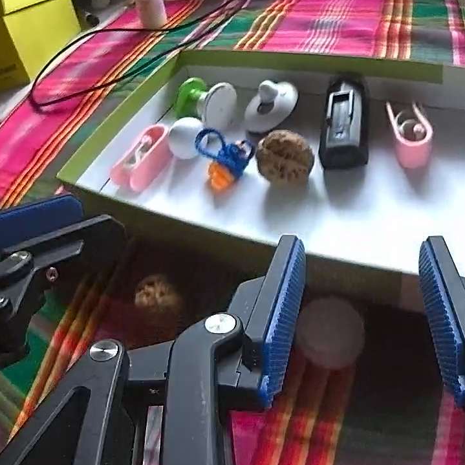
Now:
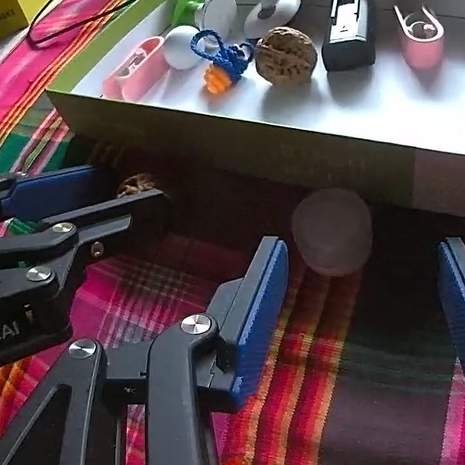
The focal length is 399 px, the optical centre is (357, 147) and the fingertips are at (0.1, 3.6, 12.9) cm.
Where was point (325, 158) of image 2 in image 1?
[323, 273]
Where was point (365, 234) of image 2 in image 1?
[358, 337]
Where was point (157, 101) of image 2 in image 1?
[164, 194]
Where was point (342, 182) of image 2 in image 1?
[338, 289]
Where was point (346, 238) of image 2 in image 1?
[341, 341]
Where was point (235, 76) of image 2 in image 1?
[237, 173]
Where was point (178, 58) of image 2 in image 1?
[182, 150]
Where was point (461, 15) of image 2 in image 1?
[450, 106]
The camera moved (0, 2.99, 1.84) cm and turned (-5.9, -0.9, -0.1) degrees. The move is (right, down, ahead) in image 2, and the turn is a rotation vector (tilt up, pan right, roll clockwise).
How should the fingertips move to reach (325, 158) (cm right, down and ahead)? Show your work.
In image 1: (323, 273)
Lens distortion: small
Without the rotation = (323, 273) rotated by (5.9, 0.9, 0.1) degrees = (330, 229)
Parallax in y = 229 - 158 = 71 px
Pixels from centre = 229 - 147 = 82 px
Depth = (focal length * move down - pixels from centre * move ahead) / parallax = (399 * 2.99 - 82 * 1.84) / 71 = (1193.01 - 150.88) / 71 = 1042.13 / 71 = 14.7 cm
Right of the camera = (x - centre x) * depth / focal length = (325 - 357) * 14.7 / 399 = -1.2 cm
Down from the camera = (y - centre y) * depth / focal length = (158 - 147) * 14.7 / 399 = 0.4 cm
From the fingertips = (right, down, depth) - fingertips = (-1.2, 0.4, 14.7) - (0.1, 3.6, 12.9) = (-1.3, -3.2, 1.8) cm
If I closed now, would that point be between the fingertips? no
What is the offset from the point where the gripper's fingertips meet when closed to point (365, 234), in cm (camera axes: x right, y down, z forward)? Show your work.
In image 1: (358, 337)
Lens distortion: too large to triangulate
Depth ≈ 12.9 cm
Right of the camera = (x - centre x) * depth / focal length = (365 - 357) * 12.9 / 399 = 0.3 cm
Down from the camera = (y - centre y) * depth / focal length = (234 - 147) * 12.9 / 399 = 2.8 cm
From the fingertips = (right, down, depth) - fingertips = (0.3, 2.8, 12.9) - (0.1, 3.6, 12.9) = (0.2, -0.8, 0.0) cm
If I closed now, would that point be between the fingertips? yes
